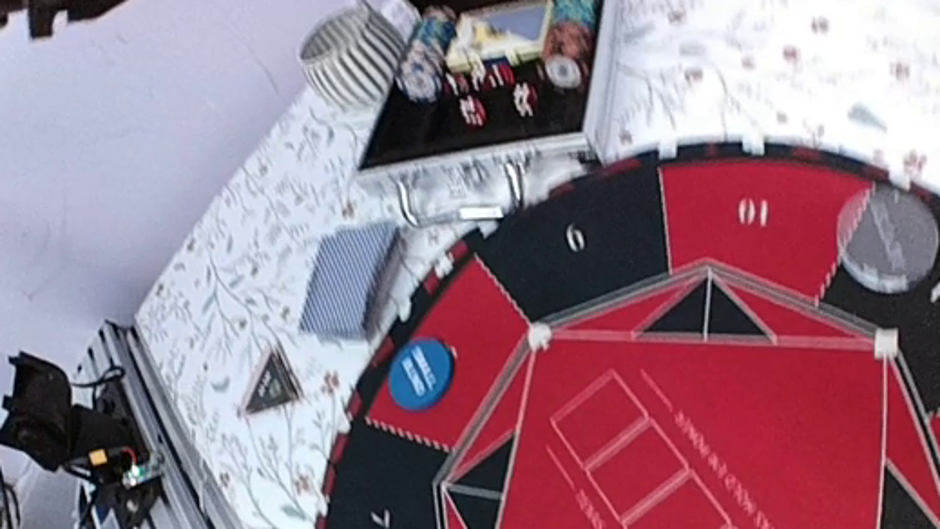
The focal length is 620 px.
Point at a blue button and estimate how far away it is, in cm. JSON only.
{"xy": [422, 366], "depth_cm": 40.5}
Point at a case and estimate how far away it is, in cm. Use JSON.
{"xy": [448, 171], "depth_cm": 44.3}
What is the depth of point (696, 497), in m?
0.29
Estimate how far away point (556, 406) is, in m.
0.35
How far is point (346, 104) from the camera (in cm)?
55.2
